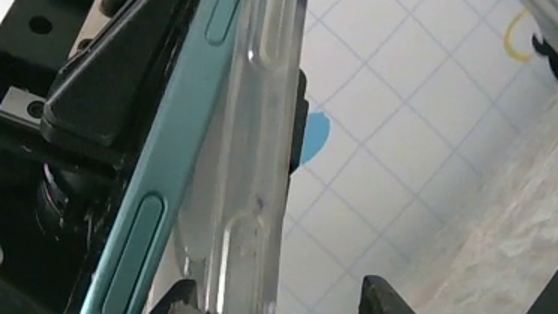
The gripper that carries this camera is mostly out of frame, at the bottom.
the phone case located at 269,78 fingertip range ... 3.8 centimetres.
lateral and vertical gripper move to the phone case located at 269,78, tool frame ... Left by 0.2 centimetres and up by 3.1 centimetres.
